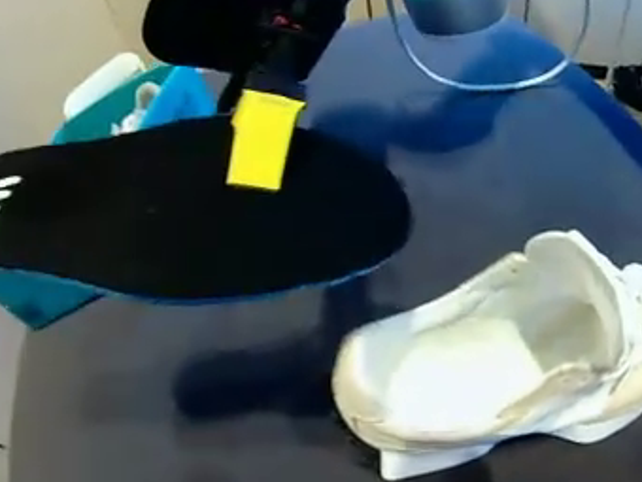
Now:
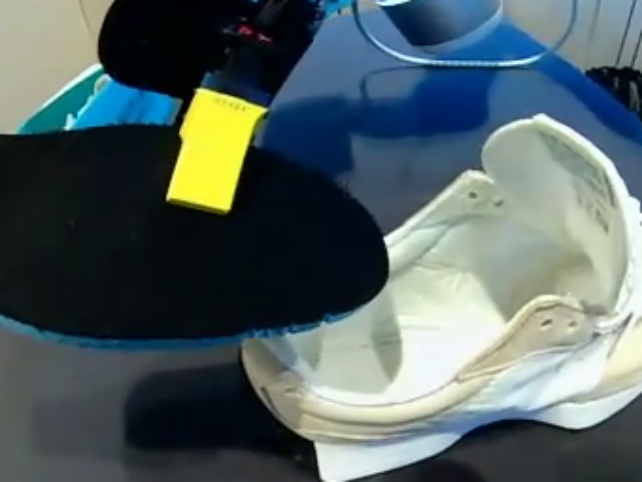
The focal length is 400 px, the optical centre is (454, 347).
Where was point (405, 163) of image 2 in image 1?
[446, 196]
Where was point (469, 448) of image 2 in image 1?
[499, 455]
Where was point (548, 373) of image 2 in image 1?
[564, 407]
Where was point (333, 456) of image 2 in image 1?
[394, 461]
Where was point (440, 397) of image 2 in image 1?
[486, 428]
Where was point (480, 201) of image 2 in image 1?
[519, 274]
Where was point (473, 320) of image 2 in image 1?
[507, 355]
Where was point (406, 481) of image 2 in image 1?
[450, 479]
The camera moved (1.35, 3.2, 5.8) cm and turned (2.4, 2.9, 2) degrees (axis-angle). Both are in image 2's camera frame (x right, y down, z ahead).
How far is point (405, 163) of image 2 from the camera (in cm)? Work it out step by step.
Same point in image 1: (446, 196)
Lens distortion: too large to triangulate
Depth: about 34.9 cm
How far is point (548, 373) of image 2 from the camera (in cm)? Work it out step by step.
Same point in image 1: (564, 407)
Lens distortion: small
Without the rotation = (564, 407) rotated by (-2.4, -2.9, -2) degrees = (545, 420)
Disparity in y = 420 - 373 = 47 px
Pixels from centre = 420 - 347 = 73 px
Depth = (focal length * move down - pixels from centre * move ahead) / disparity = (400 * 3.2 - 73 * 5.8) / 47 = (1280 - 423.4) / 47 = 856.6 / 47 = 18.2 cm
